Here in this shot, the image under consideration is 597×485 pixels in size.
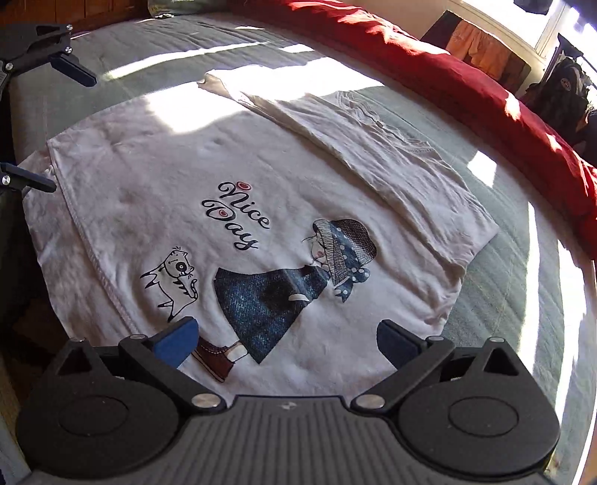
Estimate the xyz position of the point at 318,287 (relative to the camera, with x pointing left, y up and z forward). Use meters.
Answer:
(-0.023, -0.024, 0.218)

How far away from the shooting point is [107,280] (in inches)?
7.21

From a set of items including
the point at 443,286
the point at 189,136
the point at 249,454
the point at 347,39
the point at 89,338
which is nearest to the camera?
the point at 249,454

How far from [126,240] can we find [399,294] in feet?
0.78

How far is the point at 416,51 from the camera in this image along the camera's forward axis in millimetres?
569

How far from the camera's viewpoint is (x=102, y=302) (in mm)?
176

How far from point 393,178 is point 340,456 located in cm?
31.2

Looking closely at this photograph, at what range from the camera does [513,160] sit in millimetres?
532

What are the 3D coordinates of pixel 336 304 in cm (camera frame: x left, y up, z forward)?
(-3.7, -3.7, 21.3)

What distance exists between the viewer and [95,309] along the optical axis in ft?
0.56

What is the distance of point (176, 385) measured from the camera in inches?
2.44

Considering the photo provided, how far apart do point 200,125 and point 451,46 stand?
1750 mm

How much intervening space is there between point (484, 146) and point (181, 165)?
68.2 cm

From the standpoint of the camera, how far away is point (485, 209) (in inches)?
13.92

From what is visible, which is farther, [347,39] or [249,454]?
[347,39]

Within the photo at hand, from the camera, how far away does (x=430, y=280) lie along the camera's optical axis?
244 millimetres

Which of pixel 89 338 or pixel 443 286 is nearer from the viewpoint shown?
pixel 89 338

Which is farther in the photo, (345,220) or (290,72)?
(290,72)

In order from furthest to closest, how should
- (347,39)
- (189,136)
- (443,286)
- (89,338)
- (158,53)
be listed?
(347,39) → (158,53) → (189,136) → (443,286) → (89,338)

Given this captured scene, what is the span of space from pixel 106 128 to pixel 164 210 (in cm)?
17.7

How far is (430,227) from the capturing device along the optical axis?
27.8 cm

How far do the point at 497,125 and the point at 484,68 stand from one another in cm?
107.4

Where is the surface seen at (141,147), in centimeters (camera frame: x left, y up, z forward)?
(16.4, 12.2, 26.2)
